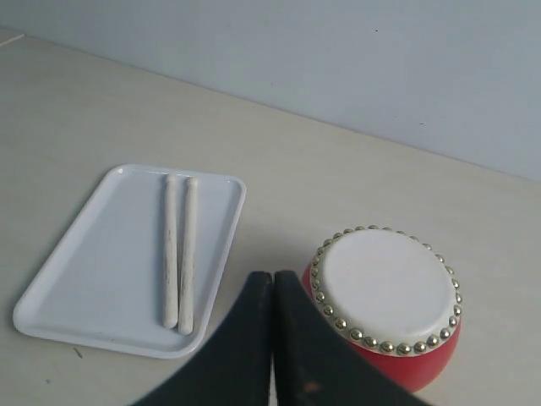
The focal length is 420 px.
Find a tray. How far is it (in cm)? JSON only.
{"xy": [95, 295], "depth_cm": 44.0}
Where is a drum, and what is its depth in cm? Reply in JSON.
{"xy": [387, 293], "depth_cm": 32.1}
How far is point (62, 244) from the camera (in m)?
0.479
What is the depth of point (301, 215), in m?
0.529
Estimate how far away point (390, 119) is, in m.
0.627
